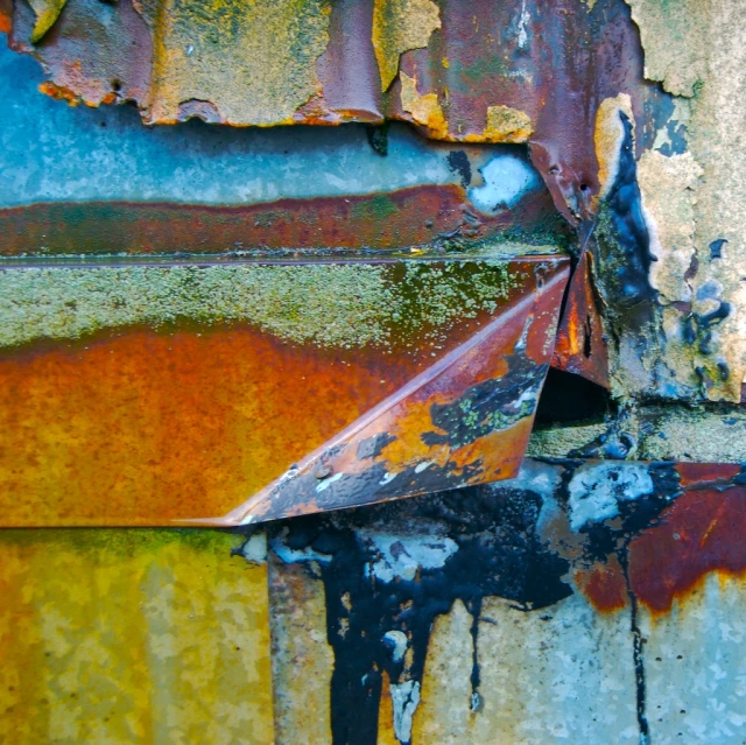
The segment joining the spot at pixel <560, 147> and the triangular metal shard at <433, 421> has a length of 160mm.
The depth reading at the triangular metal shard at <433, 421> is 517mm.
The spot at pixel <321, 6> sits 518mm from the camera.
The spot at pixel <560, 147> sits 547mm from the camera.
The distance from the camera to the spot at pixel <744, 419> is 588mm.
